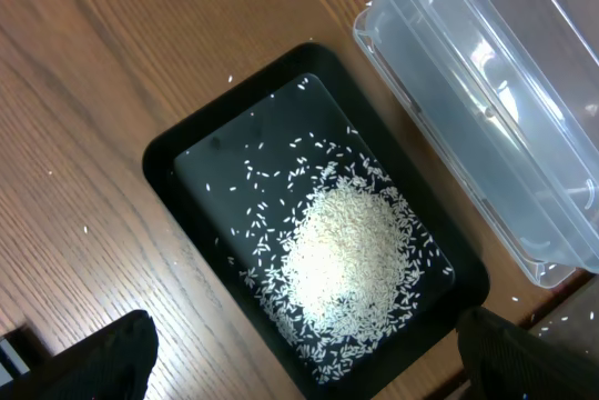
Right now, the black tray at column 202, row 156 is 256 millimeters from the gripper tips.
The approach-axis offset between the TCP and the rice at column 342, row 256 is 205 millimeters.
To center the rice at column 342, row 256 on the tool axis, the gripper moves 35 millimeters to the right and 120 millimeters down.
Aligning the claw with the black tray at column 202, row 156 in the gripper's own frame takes 92 millimeters to the left and 34 millimeters down.
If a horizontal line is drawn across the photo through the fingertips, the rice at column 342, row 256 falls above it.
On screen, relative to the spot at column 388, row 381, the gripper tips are higher.
